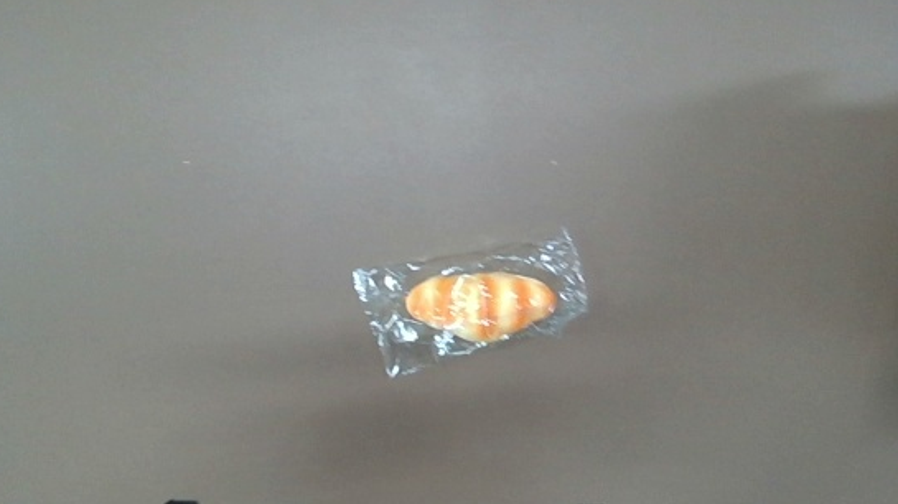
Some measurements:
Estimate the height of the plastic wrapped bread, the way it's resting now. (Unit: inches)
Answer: 0.9 inches
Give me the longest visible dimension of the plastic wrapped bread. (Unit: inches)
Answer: 7.9 inches
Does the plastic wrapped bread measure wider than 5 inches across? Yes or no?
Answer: No
